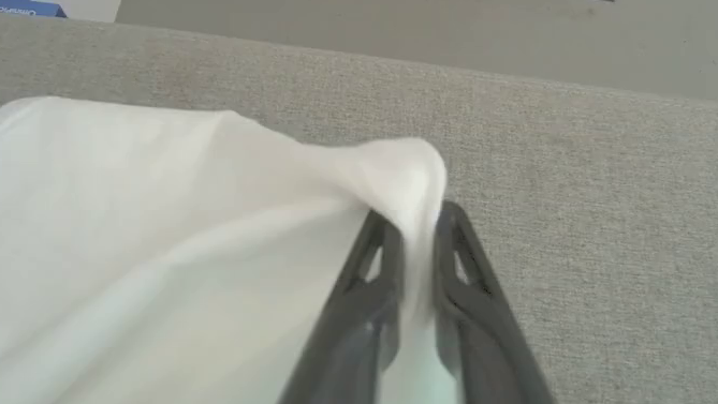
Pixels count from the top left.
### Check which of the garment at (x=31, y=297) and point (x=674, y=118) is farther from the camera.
point (x=674, y=118)

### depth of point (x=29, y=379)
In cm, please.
17.3 cm

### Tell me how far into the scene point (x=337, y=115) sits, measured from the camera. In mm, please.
230 mm

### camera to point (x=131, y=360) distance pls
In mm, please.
178 mm

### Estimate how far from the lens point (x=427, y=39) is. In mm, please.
664 mm

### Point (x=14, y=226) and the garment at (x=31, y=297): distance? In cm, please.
2.7 cm

